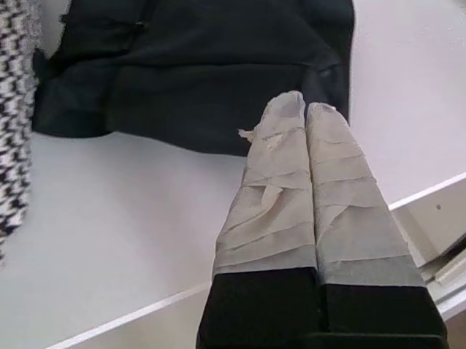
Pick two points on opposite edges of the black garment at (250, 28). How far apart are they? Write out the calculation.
Real size ≈ 30.9 cm
Endpoints: (69, 8), (350, 39)
Size in the image = √((350 − 69)² + (39 − 8)²) = 283 px
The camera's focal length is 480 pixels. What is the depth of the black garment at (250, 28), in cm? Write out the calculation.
Distance = focal length × real size / size in the image = 480 × 30.9 / 283 = 52.4 cm
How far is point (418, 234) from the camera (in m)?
0.984
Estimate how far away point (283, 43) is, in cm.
47.7
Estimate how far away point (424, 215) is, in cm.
95.6
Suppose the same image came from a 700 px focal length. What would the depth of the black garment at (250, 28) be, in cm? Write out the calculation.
Distance = focal length × real size / size in the image = 700 × 30.9 / 283 = 76.4 cm
